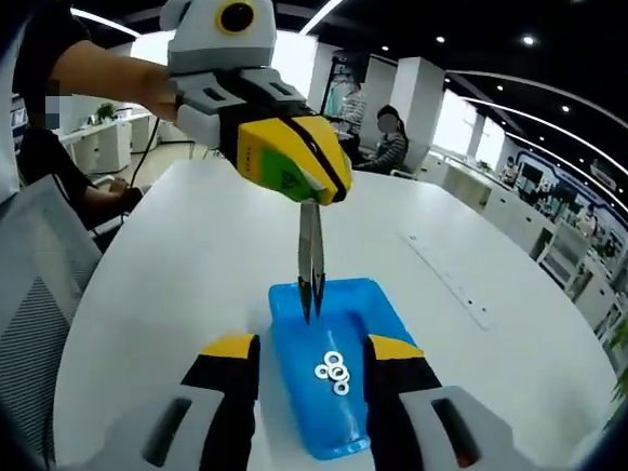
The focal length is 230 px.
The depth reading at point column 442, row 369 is 207 mm.
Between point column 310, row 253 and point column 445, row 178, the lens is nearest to point column 310, row 253.
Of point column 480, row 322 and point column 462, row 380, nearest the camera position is point column 462, row 380.
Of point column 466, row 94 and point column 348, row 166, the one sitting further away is point column 466, row 94.
